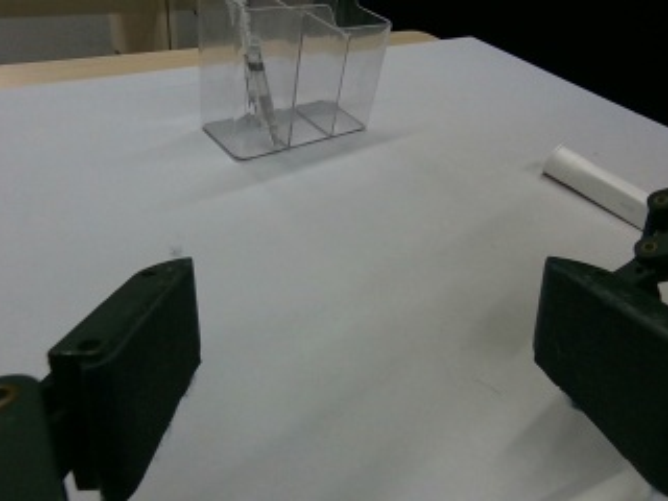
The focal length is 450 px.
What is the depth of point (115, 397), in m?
0.06
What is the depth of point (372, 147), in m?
0.36
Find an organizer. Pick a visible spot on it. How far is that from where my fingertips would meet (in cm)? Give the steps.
Where the fingertips would meet: pixel (372, 276), depth ≈ 11.2 cm
Organizer: pixel (293, 51), depth ≈ 28.6 cm
Ahead = object depth − fingertip depth = 28.6 − 11.2 = 17.4 cm
Right of the fingertips ≈ -3.4 cm
Down from the fingertips ≈ -13.3 cm
Distance = √(ahead² + right² + down²) = √(17.4² + (-3.4)² + (-13.3)²) = 22.2 cm
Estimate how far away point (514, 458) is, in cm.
18.6
